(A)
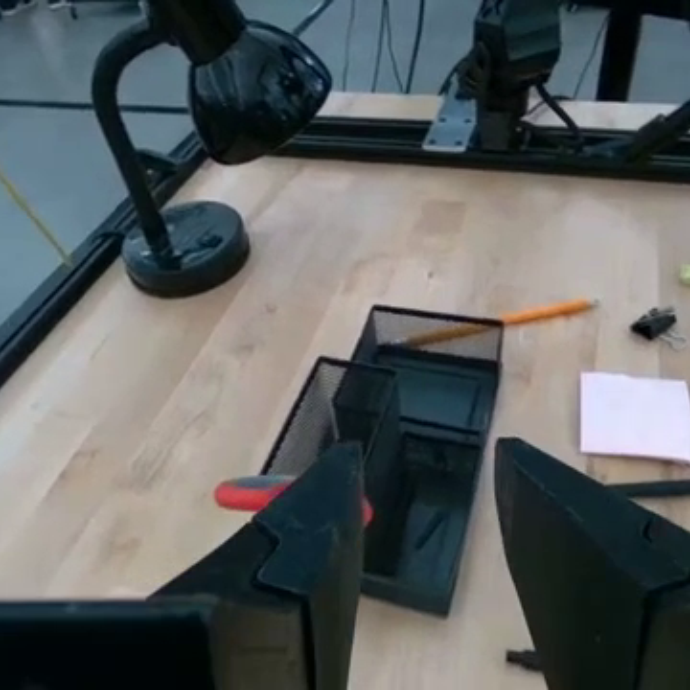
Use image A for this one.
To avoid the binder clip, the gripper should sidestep left.
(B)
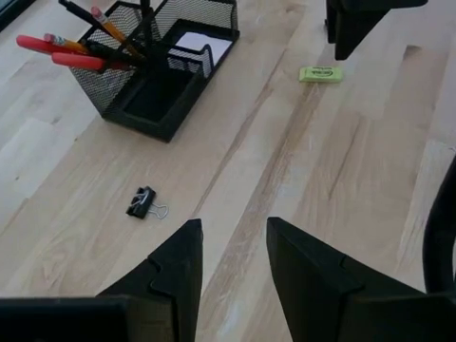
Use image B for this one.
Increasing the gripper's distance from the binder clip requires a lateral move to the right.
